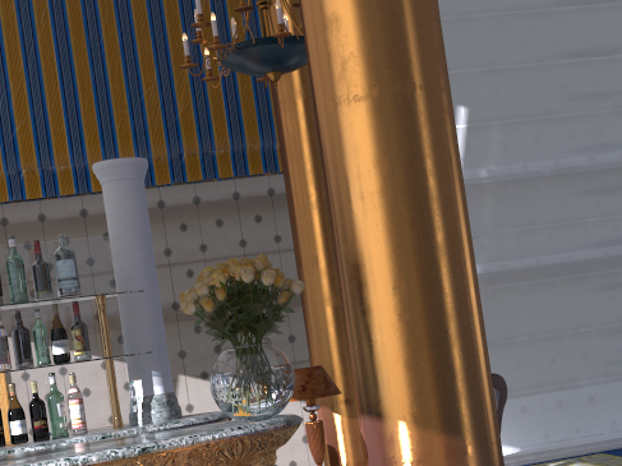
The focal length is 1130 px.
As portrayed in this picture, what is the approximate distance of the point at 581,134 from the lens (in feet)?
34.5

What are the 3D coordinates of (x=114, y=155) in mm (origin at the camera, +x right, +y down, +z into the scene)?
(-1675, -656, 9956)

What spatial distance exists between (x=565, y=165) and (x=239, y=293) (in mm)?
7186

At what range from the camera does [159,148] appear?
10.0 meters

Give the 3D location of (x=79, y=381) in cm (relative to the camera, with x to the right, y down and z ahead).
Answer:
(-96, 62, 479)

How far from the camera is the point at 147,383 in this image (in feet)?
15.9

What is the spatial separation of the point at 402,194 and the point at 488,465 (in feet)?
3.22

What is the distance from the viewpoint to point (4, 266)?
15.6 ft

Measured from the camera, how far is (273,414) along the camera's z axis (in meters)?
3.80

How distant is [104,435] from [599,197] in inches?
277

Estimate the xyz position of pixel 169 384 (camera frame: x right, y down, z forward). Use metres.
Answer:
(-0.61, 0.65, 4.88)

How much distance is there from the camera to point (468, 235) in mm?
4000

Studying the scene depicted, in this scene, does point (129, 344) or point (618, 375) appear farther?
point (618, 375)

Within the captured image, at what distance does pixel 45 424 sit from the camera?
460 cm

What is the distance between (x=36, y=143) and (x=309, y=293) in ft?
9.72

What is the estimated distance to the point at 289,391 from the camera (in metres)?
3.80

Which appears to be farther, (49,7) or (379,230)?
(49,7)

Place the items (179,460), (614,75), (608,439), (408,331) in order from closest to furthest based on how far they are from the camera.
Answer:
1. (179,460)
2. (408,331)
3. (608,439)
4. (614,75)

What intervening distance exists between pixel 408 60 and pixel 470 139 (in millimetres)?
6551

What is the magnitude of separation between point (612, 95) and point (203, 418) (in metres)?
7.03

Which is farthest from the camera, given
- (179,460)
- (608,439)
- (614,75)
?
(614,75)

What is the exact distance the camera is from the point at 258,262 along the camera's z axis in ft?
12.5

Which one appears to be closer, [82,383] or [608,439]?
[82,383]
